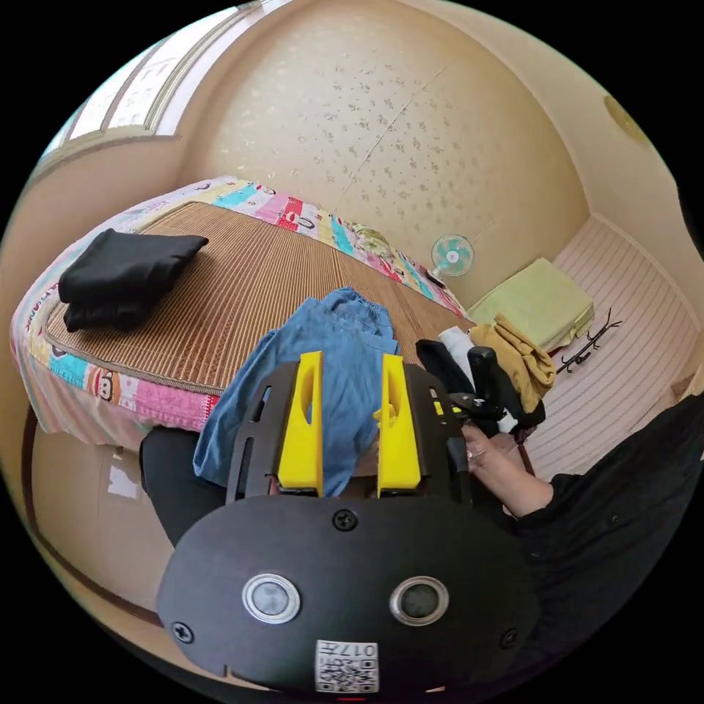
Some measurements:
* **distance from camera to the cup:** not in view
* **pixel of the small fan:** (453, 253)
